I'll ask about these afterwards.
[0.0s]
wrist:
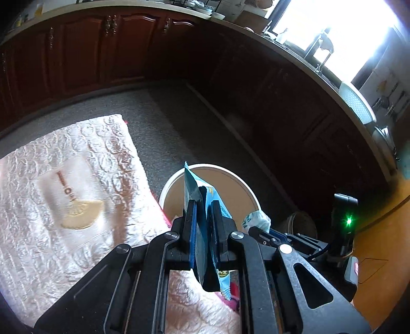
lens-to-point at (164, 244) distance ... 69 mm
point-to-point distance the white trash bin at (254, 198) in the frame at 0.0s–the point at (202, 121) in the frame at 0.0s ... 978 mm
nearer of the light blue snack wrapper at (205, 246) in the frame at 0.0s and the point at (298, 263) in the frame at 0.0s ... the point at (298, 263) in the frame at 0.0s
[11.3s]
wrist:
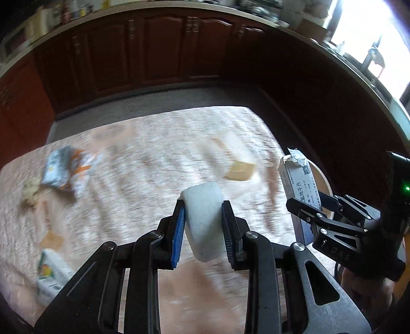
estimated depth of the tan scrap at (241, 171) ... 282 mm
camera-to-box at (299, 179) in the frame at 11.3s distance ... 157 mm
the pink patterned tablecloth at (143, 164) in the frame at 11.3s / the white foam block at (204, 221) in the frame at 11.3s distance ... 186 mm
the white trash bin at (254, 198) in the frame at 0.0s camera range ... 418 mm
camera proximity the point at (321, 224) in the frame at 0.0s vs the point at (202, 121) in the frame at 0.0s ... the point at (321, 224) in the frame at 0.0s
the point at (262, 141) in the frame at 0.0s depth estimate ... 1097 mm
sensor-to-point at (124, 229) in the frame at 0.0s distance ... 169 mm
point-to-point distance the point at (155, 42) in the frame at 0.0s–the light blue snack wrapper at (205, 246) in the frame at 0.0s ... 1364 mm
